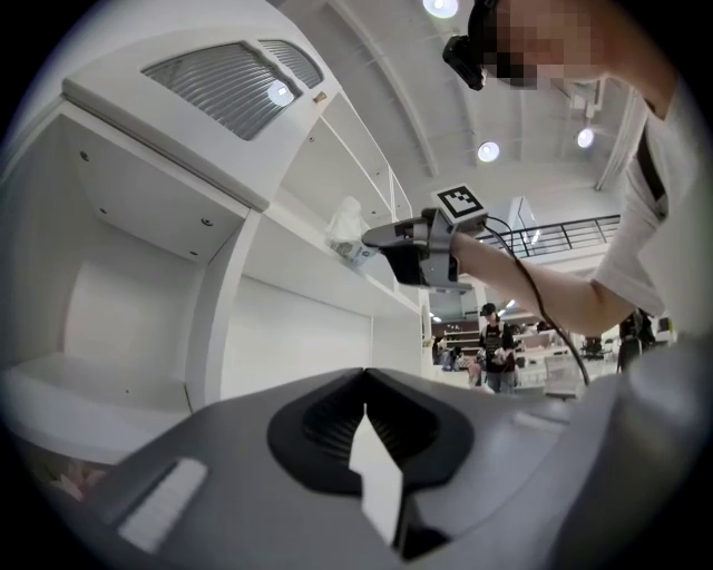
What is the true 3D distance from pixel column 230, row 379 to pixel column 282, row 314? -> ~20.5 cm.
What is the true 3D distance from pixel column 295, row 365 to pixel column 343, row 155? -> ~59.4 cm.
What is the true 3D distance from pixel column 362, row 141 to pixel column 433, row 259? -> ~68.6 cm.
Is the camera closer to pixel column 429, row 342 than to pixel column 343, row 155? Answer yes or no. -> No.
Of pixel column 362, row 141 and pixel column 230, row 379, which one is farther from the camera? -> Pixel column 362, row 141.
